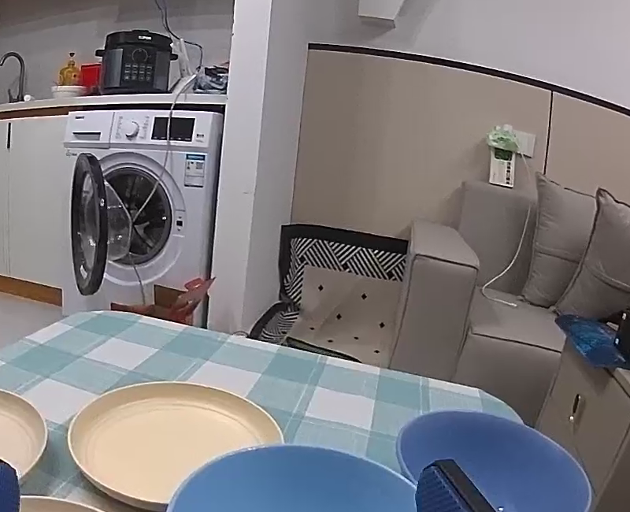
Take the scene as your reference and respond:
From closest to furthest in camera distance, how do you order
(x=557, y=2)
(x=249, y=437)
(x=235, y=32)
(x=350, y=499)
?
(x=350, y=499), (x=249, y=437), (x=235, y=32), (x=557, y=2)

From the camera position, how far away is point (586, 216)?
1531 millimetres

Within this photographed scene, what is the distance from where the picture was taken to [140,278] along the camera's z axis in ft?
5.38

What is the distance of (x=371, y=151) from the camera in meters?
1.99

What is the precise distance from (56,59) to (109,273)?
1.46 m

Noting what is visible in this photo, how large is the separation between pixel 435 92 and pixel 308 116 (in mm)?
550

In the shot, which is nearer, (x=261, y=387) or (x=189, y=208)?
(x=261, y=387)

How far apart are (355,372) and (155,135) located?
1.20 m

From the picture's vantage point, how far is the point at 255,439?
44.5 centimetres

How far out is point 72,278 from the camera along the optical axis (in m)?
1.70

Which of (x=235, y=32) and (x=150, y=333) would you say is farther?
(x=235, y=32)

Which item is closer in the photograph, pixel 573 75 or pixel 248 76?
pixel 248 76

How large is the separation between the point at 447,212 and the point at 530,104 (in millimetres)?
602

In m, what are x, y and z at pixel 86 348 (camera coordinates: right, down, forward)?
(-0.307, 0.121, 0.588)

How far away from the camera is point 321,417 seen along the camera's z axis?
20.59 inches

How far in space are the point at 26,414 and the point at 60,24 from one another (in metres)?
2.58

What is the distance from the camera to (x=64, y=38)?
2213mm

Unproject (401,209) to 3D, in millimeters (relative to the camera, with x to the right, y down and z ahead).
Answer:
(364, -196, 2000)

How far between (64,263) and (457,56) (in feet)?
5.98

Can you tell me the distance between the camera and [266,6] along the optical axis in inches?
56.59

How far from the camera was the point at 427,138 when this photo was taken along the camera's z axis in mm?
1930

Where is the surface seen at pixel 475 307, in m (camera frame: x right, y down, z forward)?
(0.502, 0.144, 1.439)

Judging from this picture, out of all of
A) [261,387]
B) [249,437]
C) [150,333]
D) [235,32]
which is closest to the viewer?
[249,437]
